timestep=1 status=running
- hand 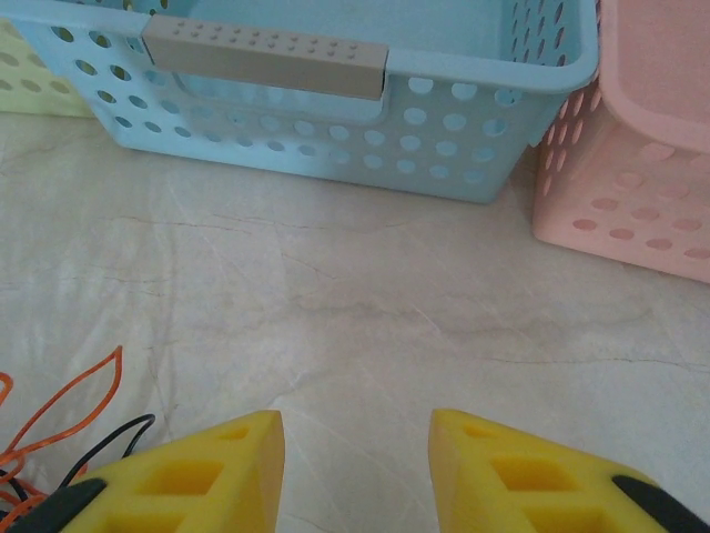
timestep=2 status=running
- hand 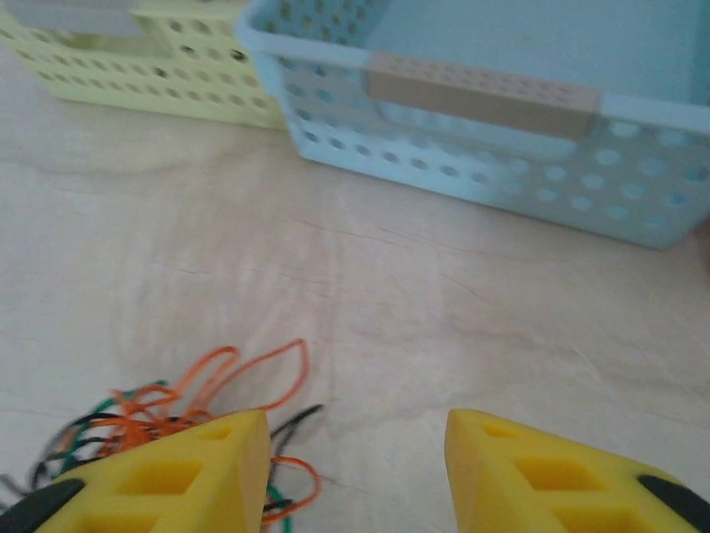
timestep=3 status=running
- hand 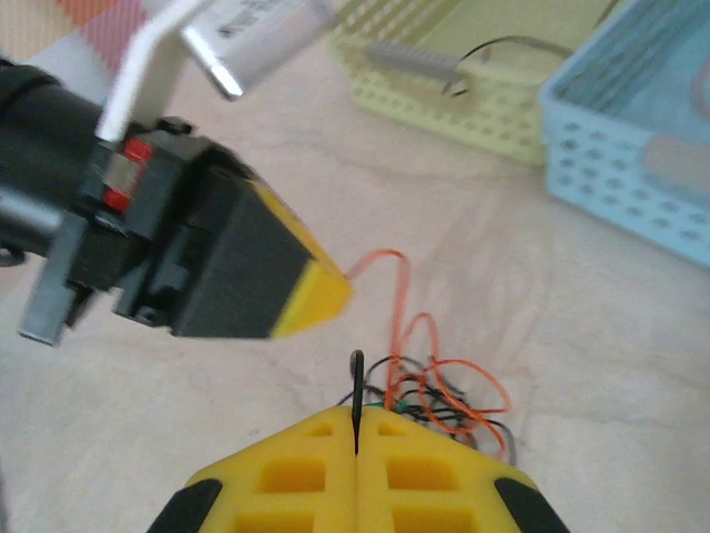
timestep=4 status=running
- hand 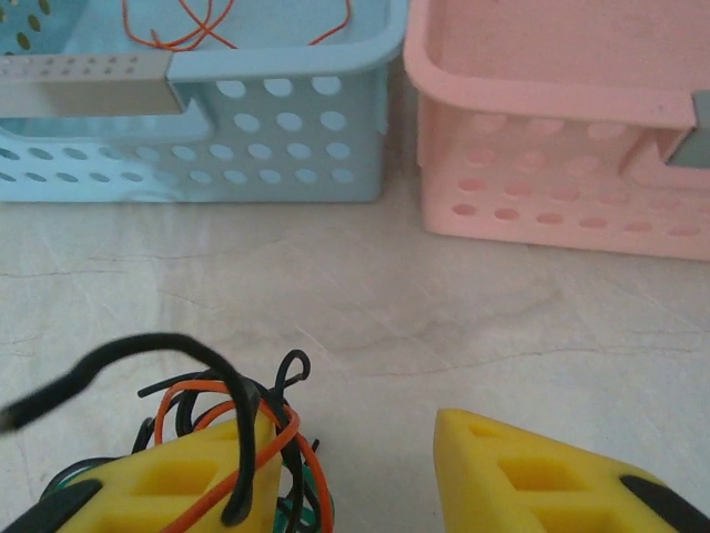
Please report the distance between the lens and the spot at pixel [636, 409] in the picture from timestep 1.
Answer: Maybe 0.167 m.
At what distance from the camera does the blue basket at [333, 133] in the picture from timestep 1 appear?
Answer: Roughly 0.178 m.
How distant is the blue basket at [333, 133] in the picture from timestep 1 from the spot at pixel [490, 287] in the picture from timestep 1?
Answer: I'd say 0.094 m.
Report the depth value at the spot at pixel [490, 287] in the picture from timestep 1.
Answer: Roughly 0.190 m from the viewpoint.
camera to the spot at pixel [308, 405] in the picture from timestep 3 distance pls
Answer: Estimated at 0.270 m.
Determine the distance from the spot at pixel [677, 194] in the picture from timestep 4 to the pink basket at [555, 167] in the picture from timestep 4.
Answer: They're about 0.039 m apart.
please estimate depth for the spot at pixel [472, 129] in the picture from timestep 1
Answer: Estimated at 0.159 m.
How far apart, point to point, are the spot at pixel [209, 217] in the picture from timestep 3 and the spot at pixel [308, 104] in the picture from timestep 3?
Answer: Just about 0.335 m.
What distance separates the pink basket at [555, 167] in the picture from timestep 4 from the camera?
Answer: Depth: 0.124 m.
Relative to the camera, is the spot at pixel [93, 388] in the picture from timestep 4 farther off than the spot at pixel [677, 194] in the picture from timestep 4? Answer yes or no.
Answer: Yes.
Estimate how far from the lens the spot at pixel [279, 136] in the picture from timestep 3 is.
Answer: It's 0.430 m away.
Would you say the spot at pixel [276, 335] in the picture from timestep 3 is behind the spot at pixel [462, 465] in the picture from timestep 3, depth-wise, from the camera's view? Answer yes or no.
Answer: Yes.
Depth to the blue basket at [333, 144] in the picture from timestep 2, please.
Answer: That's 0.223 m.
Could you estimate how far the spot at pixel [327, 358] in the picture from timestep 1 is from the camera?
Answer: It's about 0.176 m away.
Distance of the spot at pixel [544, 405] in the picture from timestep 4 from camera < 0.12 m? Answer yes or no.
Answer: No.
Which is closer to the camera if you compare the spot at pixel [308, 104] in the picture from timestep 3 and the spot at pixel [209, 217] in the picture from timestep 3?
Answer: The spot at pixel [209, 217] in the picture from timestep 3.
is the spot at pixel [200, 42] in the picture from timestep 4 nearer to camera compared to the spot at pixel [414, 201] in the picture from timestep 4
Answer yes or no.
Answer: No.
